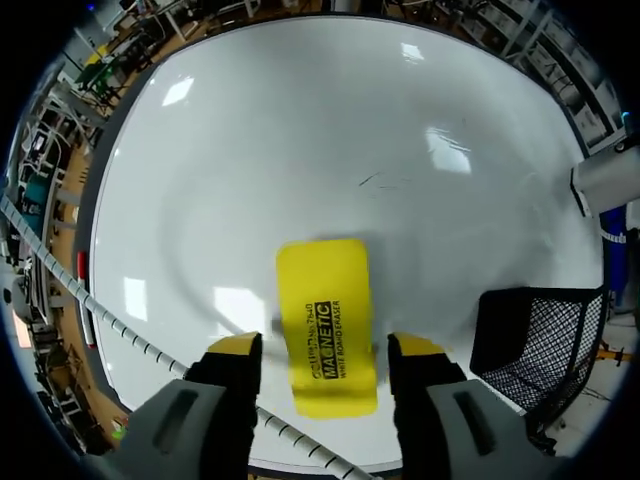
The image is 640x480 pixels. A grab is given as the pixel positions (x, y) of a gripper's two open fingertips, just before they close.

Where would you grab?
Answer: [[275, 333], [384, 324]]

